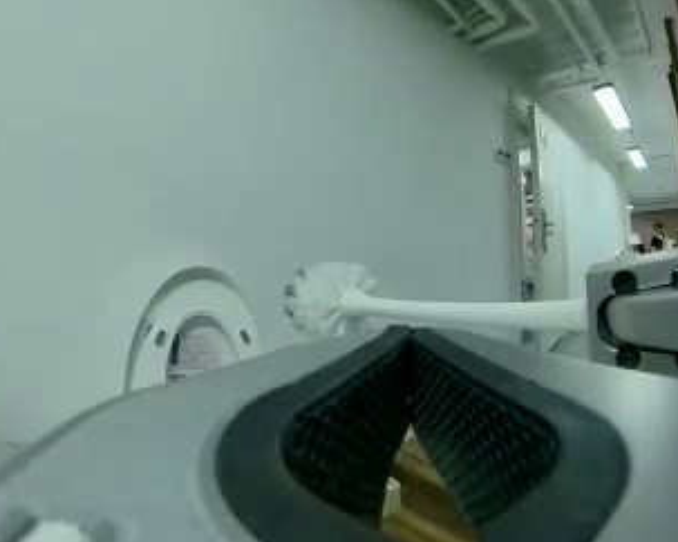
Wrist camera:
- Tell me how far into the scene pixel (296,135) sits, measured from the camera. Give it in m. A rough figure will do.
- 1.1 m.
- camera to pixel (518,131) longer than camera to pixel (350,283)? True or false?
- True.
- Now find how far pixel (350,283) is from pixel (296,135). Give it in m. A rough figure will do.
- 1.0 m.
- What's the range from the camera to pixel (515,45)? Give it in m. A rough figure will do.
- 1.9 m.
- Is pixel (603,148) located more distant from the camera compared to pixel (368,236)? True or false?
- True.
